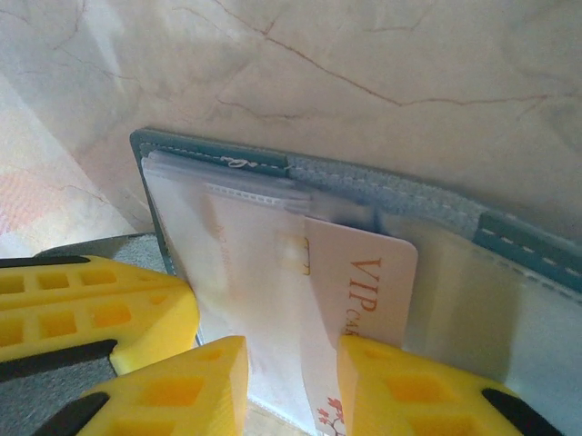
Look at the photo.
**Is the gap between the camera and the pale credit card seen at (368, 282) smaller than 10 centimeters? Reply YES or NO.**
YES

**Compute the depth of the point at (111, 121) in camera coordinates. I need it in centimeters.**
11.8 centimeters

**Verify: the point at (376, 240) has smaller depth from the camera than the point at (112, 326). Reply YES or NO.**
YES

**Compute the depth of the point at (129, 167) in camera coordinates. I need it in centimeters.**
12.6 centimeters

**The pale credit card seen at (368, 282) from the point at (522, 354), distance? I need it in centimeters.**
3.2 centimeters

